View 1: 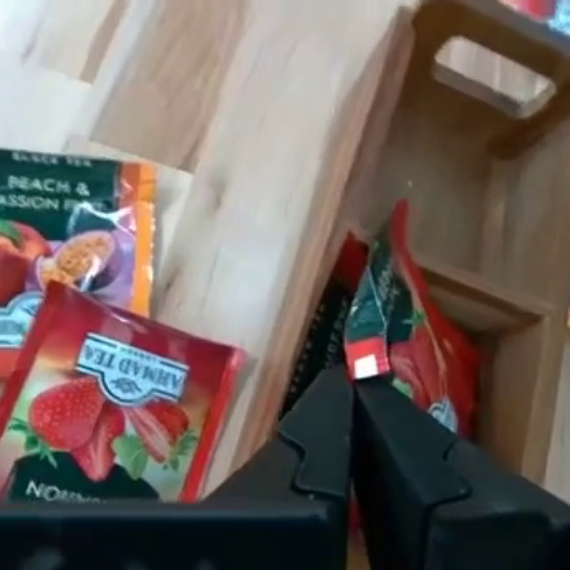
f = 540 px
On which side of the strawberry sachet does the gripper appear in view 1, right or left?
Right

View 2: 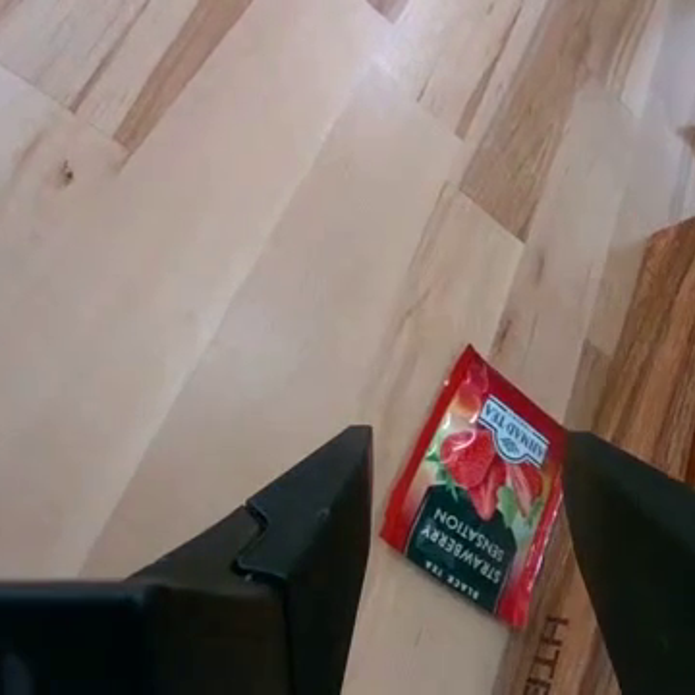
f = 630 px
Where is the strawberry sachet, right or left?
Right

